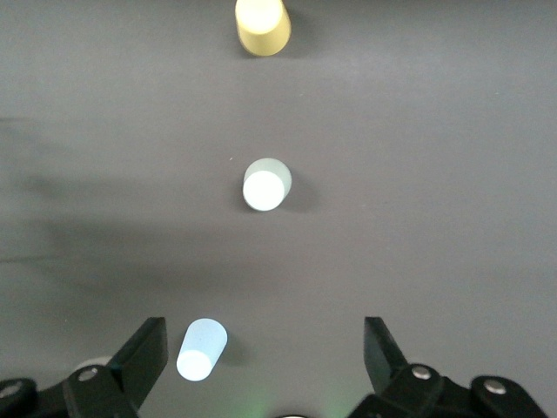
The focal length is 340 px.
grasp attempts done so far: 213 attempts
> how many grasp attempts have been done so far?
213 grasp attempts have been done so far.
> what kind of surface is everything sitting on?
everything is on a plain, smooth grey surface.
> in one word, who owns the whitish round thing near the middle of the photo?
unknown
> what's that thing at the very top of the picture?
it's a yellow, cylinder-shaped object with a bright pale top.
> Does a 0.1 m opening suffice to grasp the blue cup @ column 200, row 348 across its width? Write 1 for yes and 0 for no.
1
